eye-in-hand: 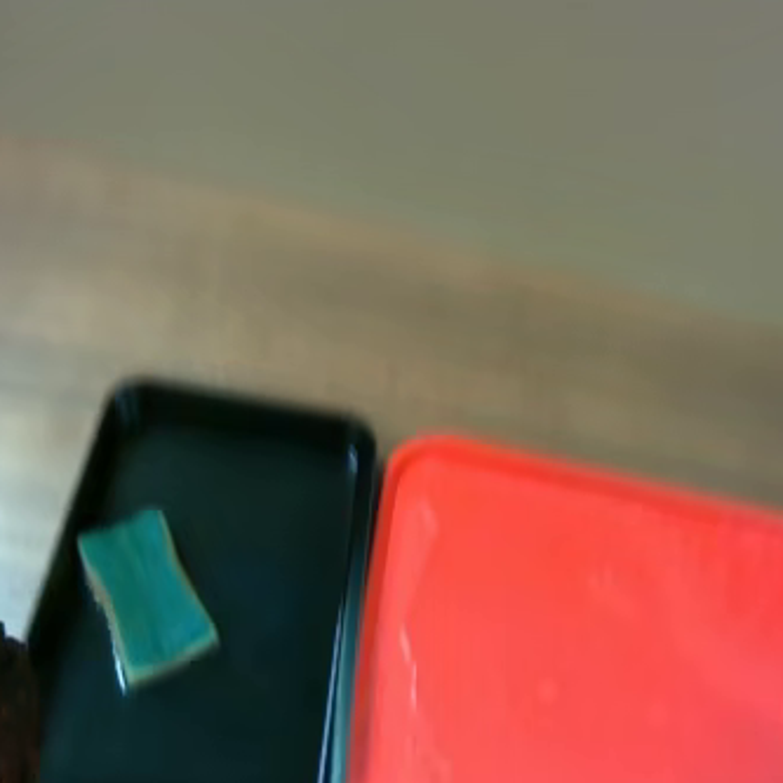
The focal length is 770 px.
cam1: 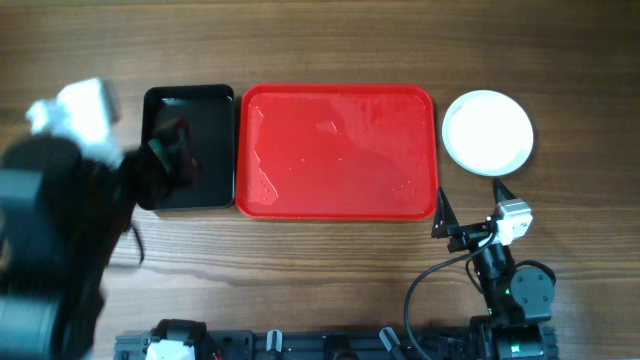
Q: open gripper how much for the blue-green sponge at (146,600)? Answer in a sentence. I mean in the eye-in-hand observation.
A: From the image, the width of the blue-green sponge at (146,600) is estimated at 0.05 m.
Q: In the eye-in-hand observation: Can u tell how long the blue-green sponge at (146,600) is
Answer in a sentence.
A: Tip to tip, the blue-green sponge at (146,600) measures about 0.10 m.
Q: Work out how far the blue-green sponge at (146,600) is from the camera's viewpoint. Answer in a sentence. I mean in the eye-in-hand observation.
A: The blue-green sponge at (146,600) sits 0.45 m from the camera.
